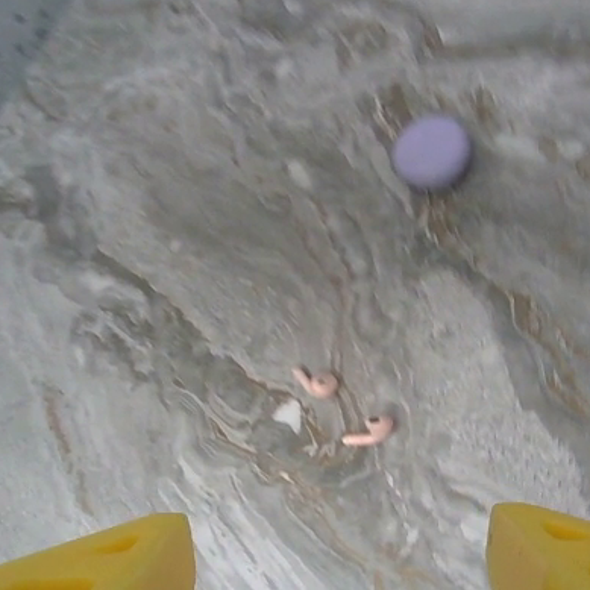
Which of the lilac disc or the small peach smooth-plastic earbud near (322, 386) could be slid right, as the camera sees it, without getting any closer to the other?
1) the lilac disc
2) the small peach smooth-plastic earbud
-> 1
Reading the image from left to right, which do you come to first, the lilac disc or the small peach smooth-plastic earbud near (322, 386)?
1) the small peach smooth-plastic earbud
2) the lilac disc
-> 1
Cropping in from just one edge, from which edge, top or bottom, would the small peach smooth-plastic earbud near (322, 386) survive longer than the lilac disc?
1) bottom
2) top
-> 2
